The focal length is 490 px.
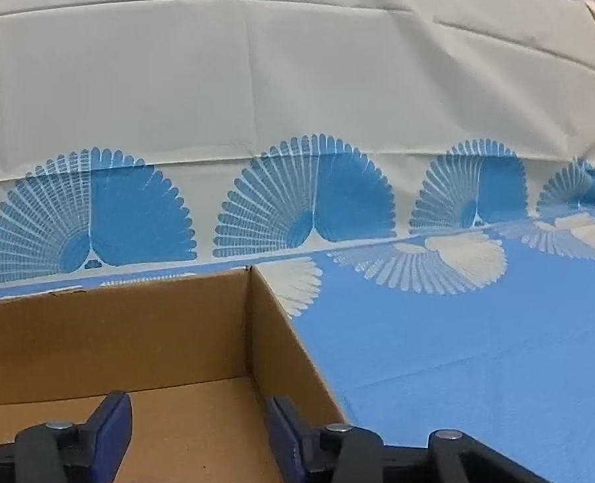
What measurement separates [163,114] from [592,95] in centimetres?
85.8

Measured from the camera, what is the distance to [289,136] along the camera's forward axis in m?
0.656

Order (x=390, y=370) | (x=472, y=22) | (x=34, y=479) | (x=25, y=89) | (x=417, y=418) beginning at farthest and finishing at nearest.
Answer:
(x=472, y=22) > (x=25, y=89) > (x=390, y=370) > (x=417, y=418) > (x=34, y=479)

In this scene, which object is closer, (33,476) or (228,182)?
(33,476)

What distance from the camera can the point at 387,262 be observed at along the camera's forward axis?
66.8cm

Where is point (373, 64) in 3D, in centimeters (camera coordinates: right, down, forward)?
(11.7, -25.6, 68.4)

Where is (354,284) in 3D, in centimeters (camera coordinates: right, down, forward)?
(7.2, 5.2, 61.3)

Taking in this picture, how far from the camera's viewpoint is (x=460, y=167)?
765mm

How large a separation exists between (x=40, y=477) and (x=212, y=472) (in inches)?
10.78

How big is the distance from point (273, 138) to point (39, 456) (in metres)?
0.603

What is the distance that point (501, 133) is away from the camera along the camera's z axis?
2.570 feet

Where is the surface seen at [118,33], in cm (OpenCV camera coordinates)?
(-21.3, -26.8, 55.6)

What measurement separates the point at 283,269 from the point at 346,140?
20.3 centimetres

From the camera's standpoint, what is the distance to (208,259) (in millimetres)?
644

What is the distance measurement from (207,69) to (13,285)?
1.221 feet

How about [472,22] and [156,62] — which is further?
[472,22]

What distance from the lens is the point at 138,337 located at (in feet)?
1.207

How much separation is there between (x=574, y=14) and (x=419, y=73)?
495 mm

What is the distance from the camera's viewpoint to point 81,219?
572 mm

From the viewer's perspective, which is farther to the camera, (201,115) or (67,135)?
(201,115)

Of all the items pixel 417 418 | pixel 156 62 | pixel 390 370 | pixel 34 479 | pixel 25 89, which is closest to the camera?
pixel 34 479

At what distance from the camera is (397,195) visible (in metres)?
0.731

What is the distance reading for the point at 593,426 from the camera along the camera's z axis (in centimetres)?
37.5
